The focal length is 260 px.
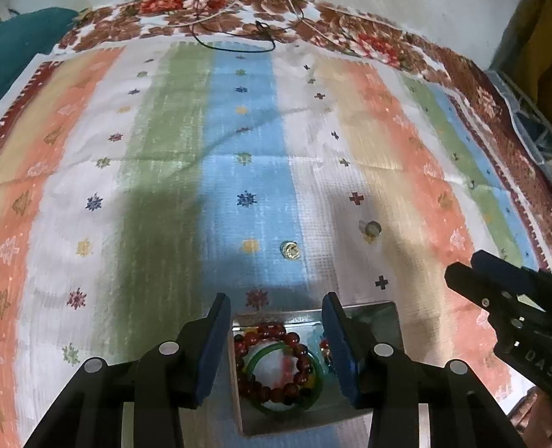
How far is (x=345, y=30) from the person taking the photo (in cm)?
63.4

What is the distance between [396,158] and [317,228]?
0.218 m

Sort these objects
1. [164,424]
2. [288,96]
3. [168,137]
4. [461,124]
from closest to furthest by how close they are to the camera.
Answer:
[164,424] < [168,137] < [288,96] < [461,124]

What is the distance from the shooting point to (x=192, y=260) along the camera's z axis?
0.253m

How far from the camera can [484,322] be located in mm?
281

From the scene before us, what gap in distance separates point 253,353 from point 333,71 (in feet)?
1.874

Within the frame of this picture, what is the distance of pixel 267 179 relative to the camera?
12.68 inches

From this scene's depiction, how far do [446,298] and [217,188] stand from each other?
32.9 cm

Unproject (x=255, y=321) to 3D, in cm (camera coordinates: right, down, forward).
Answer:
(-1.8, 8.5, 21.7)

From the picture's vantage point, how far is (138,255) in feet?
0.789

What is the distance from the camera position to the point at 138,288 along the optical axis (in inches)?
8.80

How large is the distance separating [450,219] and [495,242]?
13.8cm

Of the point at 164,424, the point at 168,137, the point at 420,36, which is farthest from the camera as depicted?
the point at 420,36

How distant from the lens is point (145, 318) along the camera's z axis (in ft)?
0.690

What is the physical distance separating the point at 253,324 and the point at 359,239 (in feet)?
0.532

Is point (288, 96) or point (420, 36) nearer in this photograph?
point (288, 96)

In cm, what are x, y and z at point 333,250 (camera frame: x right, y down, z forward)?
(6.6, 2.9, 29.1)

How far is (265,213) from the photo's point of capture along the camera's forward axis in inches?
11.74

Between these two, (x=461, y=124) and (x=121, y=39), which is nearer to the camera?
(x=121, y=39)

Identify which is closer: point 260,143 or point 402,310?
point 402,310

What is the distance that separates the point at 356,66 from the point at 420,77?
0.929 feet

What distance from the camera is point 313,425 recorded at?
5.80 inches

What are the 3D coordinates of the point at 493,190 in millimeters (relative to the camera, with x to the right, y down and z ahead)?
(518, -87, 462)
